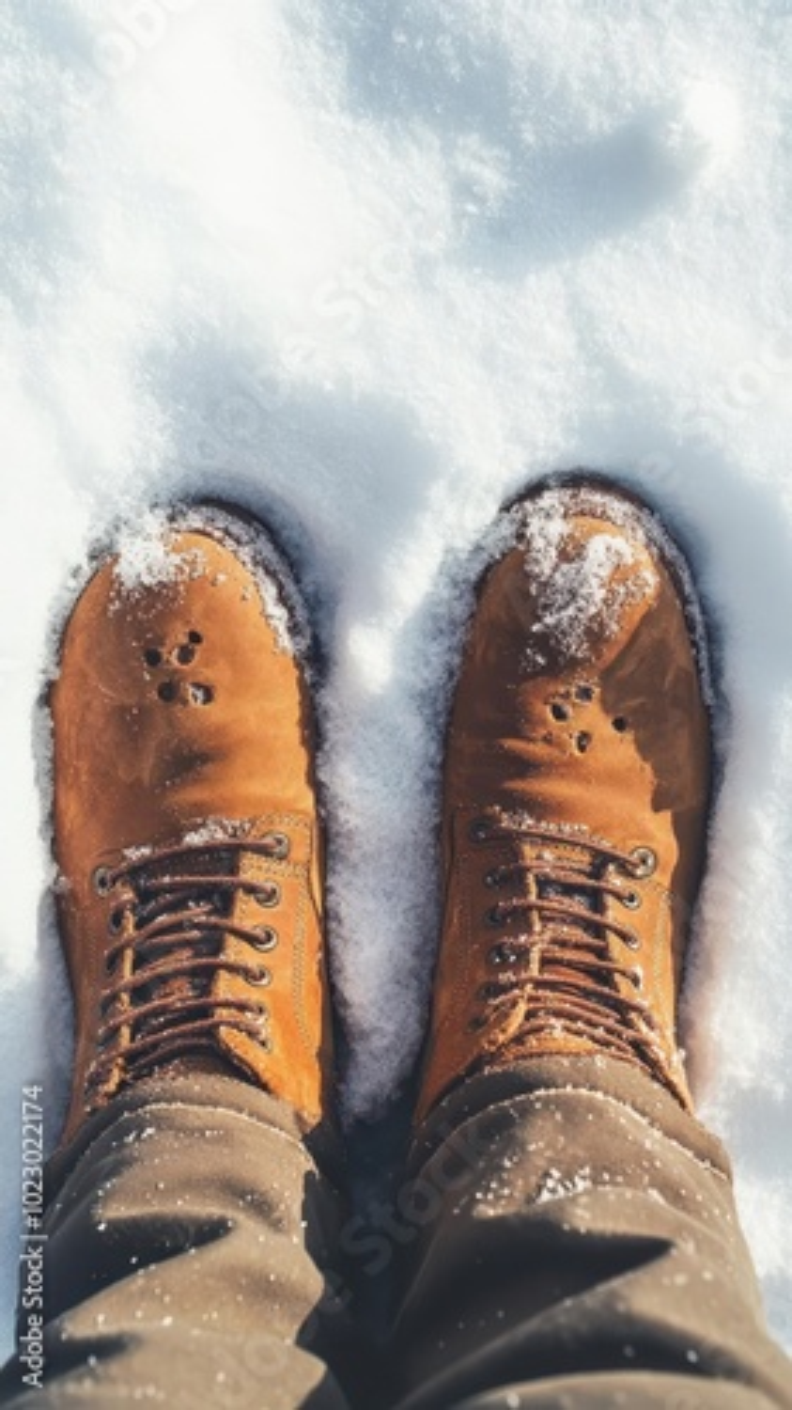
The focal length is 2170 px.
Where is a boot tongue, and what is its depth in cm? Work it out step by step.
Location: (181, 929)
Edges: (156, 1030), (201, 847)
Size in pixels = sqrt((201 - 156)**2 + (1030 - 847)**2) = 188 px
Actual size ~ 7.5 cm
Depth = focal length * actual size / size in pixels = 2170 * 7.5 / 188 = 86.6 cm
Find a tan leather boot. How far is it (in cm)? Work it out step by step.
Location: (570, 799)
Edges: (548, 1053), (593, 483)
Size in pixels = sqrt((593 - 548)**2 + (1053 - 483)**2) = 572 px
Actual size ~ 23.3 cm
Depth = focal length * actual size / size in pixels = 2170 * 23.3 / 572 = 88.4 cm
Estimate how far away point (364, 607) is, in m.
0.886
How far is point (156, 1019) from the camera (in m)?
0.834
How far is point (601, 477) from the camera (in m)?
0.894
